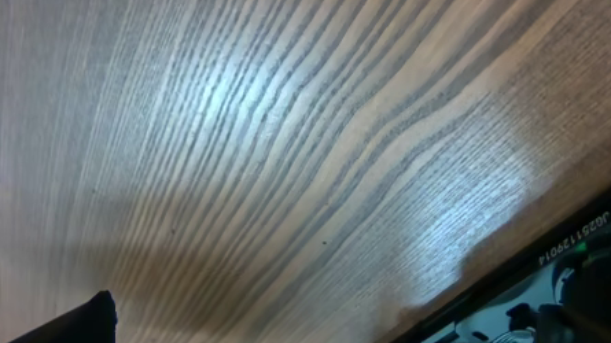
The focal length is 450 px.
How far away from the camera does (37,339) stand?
77 mm

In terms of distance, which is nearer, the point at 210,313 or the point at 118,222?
the point at 118,222

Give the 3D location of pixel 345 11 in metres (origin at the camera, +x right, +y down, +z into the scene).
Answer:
(0.019, -0.075, 0.206)

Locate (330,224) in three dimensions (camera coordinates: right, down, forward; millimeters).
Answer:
(17, 34, 292)

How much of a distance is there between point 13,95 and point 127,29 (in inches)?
4.68

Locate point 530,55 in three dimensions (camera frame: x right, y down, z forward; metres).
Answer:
(0.101, -0.052, 0.192)

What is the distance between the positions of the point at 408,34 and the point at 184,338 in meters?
0.370

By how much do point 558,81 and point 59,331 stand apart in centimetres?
20.7

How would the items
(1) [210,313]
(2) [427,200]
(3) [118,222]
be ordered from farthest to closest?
(1) [210,313]
(3) [118,222]
(2) [427,200]

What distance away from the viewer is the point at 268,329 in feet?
1.286

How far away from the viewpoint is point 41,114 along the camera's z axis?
1.020 feet

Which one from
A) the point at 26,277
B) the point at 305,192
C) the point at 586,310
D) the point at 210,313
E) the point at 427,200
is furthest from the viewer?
the point at 26,277

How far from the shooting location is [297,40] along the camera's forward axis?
22.2cm

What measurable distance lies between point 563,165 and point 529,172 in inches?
0.65

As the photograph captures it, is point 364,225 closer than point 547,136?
No

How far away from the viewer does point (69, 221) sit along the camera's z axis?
0.381 meters

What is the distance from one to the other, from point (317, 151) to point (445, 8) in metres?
0.106

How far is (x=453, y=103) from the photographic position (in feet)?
0.710

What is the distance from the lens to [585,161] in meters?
0.213

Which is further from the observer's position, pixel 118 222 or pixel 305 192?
pixel 118 222

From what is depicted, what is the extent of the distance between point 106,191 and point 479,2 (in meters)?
0.286

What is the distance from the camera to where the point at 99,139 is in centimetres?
30.9

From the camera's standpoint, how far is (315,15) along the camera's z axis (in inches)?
8.32
